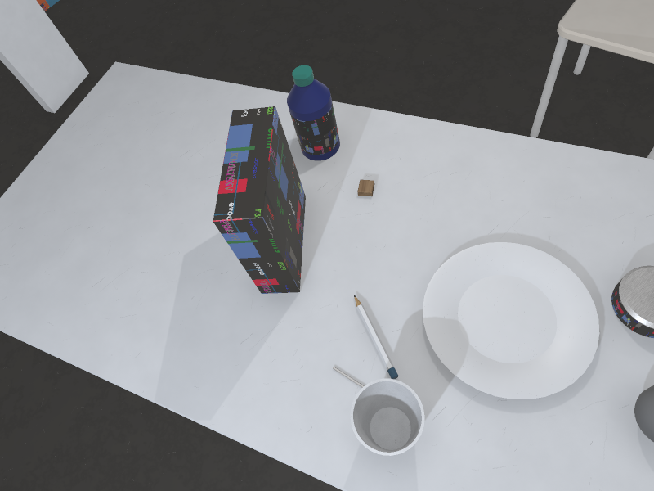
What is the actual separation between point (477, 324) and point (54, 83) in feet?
7.837

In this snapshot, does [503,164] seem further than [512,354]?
Yes

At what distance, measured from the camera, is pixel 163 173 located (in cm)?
84.8

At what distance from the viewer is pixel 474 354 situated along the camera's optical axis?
0.598 metres

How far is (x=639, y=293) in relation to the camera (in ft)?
1.887

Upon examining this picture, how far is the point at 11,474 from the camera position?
146.8 centimetres

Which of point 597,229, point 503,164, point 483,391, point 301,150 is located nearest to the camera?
point 483,391

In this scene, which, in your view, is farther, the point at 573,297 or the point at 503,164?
the point at 503,164

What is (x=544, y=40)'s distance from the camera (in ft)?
6.669

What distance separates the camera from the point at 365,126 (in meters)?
0.828

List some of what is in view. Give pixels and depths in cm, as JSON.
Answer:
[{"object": "bottle", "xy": [313, 115], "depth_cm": 71.8}, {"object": "cup", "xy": [387, 416], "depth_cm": 58.0}, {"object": "pencil", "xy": [376, 340], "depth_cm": 62.5}, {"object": "plate", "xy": [511, 321], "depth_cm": 61.4}]

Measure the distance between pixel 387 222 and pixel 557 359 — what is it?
29.3 cm

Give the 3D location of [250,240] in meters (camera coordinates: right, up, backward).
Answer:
(-0.090, 0.006, -0.562)

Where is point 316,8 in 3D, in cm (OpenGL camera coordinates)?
(-5.1, 119.1, -240.0)

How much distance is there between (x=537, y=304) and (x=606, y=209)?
186 millimetres

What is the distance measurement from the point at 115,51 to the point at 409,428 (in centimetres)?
258.2

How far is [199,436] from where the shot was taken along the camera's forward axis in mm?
1434

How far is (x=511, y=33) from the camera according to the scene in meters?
2.087
